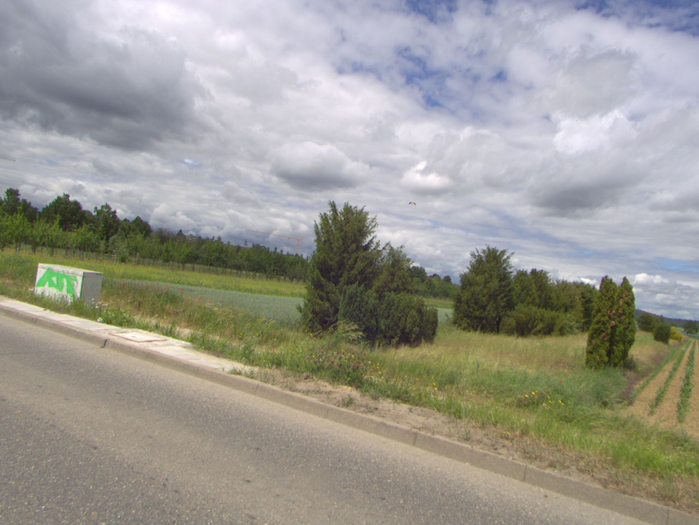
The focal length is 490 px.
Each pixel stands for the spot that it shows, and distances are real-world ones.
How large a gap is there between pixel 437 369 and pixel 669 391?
1388 cm

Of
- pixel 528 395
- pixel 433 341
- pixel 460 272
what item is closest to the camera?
pixel 528 395

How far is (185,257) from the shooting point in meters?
69.7

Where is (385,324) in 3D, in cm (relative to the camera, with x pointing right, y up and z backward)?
(142, -231, -1884)

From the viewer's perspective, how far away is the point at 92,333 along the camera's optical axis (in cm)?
759

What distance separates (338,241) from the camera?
1875 cm

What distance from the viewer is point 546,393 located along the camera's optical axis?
11.4m

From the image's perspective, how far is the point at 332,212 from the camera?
1907 centimetres

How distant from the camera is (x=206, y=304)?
60.5 ft

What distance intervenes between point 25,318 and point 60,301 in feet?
6.46

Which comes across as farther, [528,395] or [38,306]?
[528,395]

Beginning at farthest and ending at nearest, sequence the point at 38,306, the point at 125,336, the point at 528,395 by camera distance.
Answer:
the point at 528,395 → the point at 38,306 → the point at 125,336

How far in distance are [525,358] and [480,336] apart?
7846 mm

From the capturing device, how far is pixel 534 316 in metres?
33.2

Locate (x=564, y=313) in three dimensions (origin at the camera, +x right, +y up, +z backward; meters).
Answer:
(20.05, -4.51, -44.93)

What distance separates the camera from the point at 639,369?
2424 centimetres

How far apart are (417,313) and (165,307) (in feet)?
31.9

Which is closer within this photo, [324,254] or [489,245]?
[324,254]

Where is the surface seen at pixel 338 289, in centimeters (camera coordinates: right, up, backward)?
(-41, -104, -1911)

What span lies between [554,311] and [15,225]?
182 feet

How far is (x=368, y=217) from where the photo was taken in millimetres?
20265

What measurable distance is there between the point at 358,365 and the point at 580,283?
163 feet

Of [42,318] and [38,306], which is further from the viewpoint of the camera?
[38,306]
